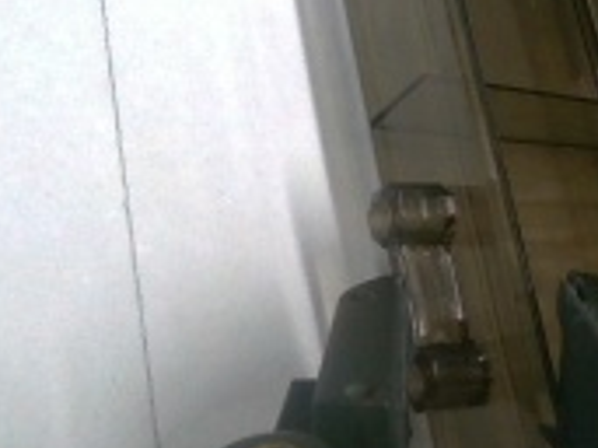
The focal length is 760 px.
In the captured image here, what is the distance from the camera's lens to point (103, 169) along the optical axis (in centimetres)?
12.0

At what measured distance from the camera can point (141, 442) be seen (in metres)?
0.107

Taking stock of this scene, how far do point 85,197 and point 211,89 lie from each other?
29 mm

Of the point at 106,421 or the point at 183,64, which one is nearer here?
the point at 106,421

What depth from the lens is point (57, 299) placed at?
0.110m

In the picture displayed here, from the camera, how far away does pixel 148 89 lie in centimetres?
12.8

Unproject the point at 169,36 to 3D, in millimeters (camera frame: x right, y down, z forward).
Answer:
(-20, -30, 133)

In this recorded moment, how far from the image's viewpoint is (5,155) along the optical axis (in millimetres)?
114

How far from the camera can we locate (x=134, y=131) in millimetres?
124

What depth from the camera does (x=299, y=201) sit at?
5.18 inches

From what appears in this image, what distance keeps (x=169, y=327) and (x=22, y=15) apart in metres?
0.051

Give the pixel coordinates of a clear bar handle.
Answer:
[431, 299]

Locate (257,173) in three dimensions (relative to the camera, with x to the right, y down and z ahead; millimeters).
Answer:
(-6, -8, 130)

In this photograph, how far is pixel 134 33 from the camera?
13.1 centimetres

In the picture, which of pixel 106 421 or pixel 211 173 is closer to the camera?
pixel 106 421

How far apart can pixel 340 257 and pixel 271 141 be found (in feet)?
0.078

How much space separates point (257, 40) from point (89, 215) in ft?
0.150

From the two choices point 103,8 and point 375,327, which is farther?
point 103,8
